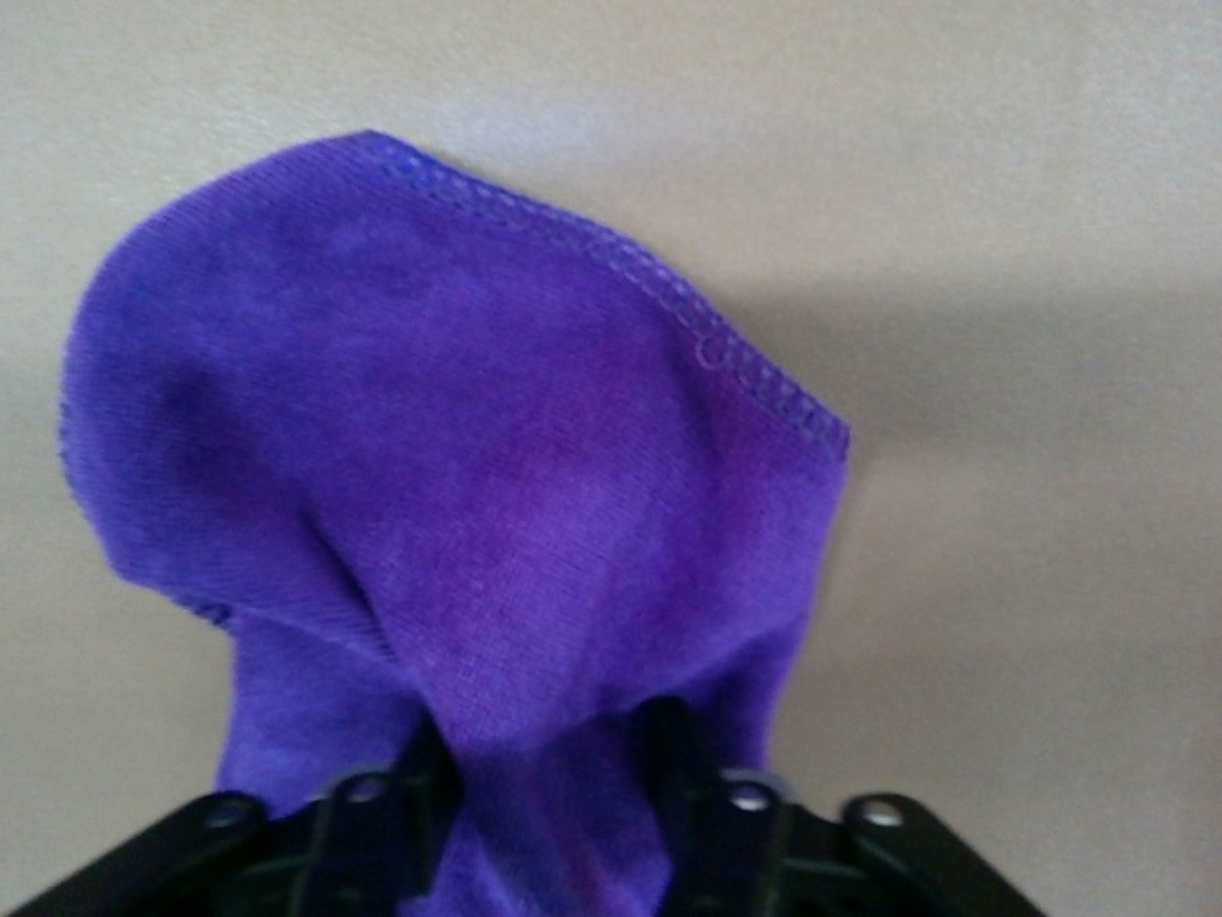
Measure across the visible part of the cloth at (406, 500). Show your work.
True size ≈ 14.4 cm
Edge pixels: (92, 284), (765, 747)
Apparent size = √((765 − 92)² + (747 − 284)²) = 817 px
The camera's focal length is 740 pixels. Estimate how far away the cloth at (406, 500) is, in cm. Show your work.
Distance = focal length × true size ÷ apparent size = 740 × 14.4 ÷ 817 = 13.0 cm
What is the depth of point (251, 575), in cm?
12.2
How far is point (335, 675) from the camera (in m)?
0.132
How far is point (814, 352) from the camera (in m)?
0.135
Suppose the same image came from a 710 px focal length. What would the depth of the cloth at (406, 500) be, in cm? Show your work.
Distance = focal length × true size ÷ apparent size = 710 × 14.4 ÷ 817 = 12.5 cm
